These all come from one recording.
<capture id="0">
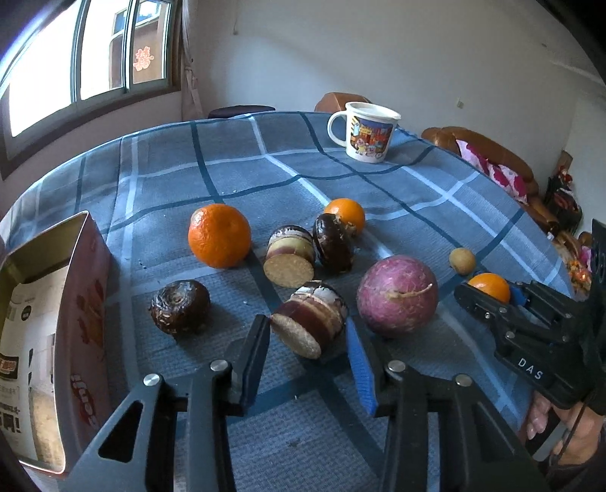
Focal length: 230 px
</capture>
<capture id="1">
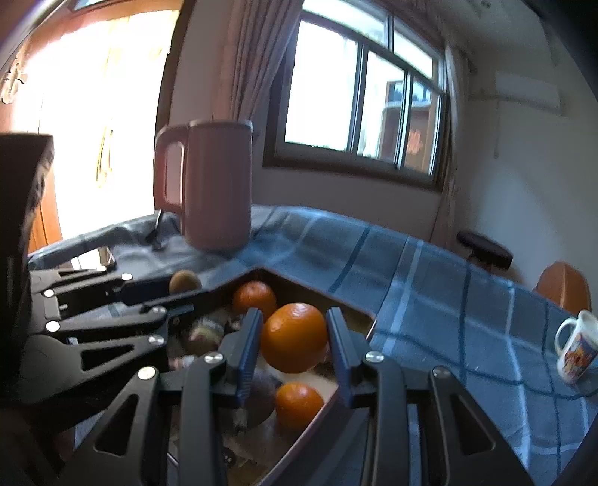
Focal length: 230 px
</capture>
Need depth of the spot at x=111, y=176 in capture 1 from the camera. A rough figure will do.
83cm

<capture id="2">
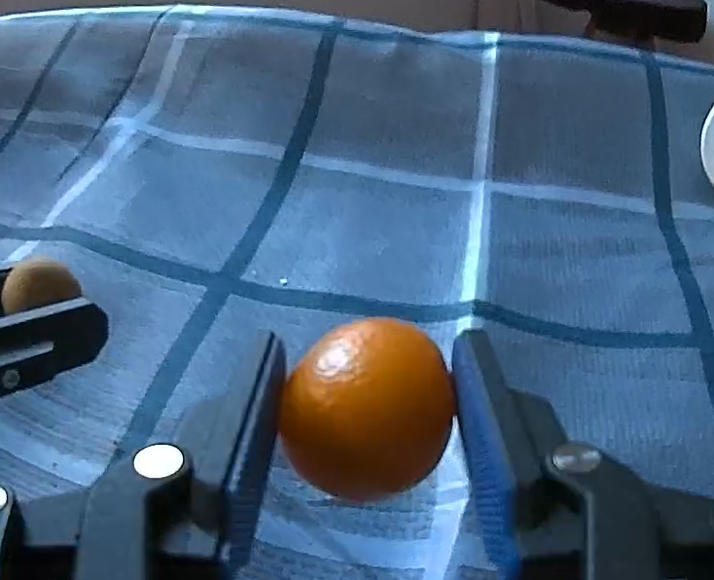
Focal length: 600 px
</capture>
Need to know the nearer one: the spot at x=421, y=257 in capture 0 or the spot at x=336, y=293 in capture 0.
the spot at x=336, y=293 in capture 0

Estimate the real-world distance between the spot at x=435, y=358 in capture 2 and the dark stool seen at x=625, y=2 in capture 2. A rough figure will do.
194cm

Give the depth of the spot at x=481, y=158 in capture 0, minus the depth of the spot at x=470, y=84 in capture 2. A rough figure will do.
129cm

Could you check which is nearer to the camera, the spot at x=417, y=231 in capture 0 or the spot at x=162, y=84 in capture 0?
the spot at x=417, y=231 in capture 0

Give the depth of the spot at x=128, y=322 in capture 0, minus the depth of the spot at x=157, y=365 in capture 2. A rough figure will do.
-9cm

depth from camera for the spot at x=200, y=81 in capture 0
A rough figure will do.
173cm

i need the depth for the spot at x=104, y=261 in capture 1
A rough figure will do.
28cm

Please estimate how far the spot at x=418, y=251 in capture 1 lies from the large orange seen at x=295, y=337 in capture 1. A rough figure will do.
34cm

